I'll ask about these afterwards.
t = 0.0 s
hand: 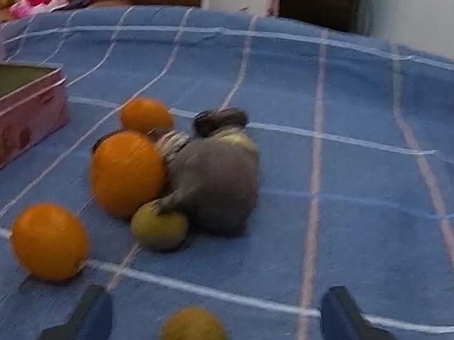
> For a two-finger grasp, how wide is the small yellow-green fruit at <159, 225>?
Approx. 2.8cm.
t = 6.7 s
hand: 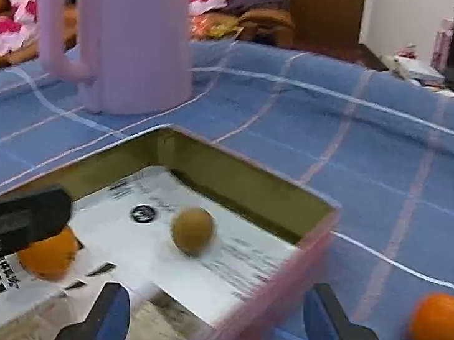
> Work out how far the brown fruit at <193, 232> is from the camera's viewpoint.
Approx. 22.4cm.
